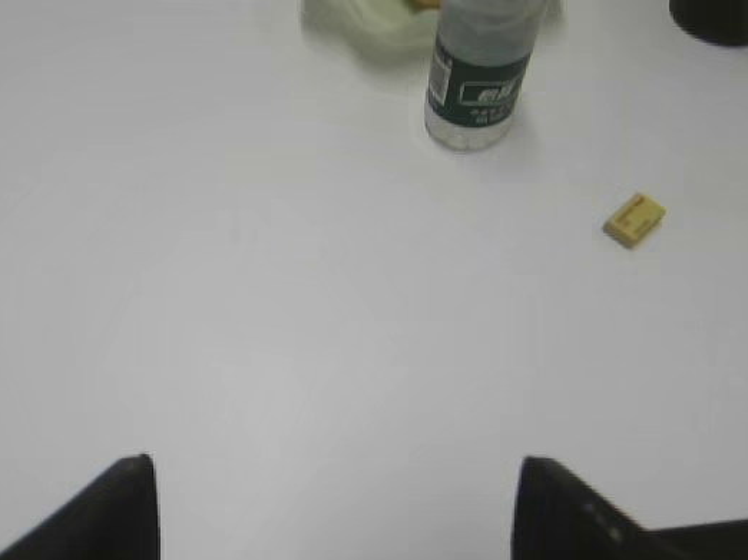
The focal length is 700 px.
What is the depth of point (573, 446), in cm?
38.0
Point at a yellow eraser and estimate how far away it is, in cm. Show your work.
Pixel: (639, 215)
Edges: (616, 238), (653, 200)
Apparent span = sqrt((653 - 616)^2 + (238 - 200)^2) = 53 px
True span: about 3.4 cm
Depth = focal length * true span / apparent span = 700 * 3.4 / 53 = 44.9 cm
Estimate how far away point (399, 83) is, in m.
0.51
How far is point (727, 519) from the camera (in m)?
0.36
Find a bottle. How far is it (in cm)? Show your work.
Pixel: (486, 36)
Edges: (433, 58), (521, 80)
Apparent span = sqrt((521 - 433)^2 + (80 - 58)^2) = 91 px
True span: about 5.4 cm
Depth = focal length * true span / apparent span = 700 * 5.4 / 91 = 41.5 cm
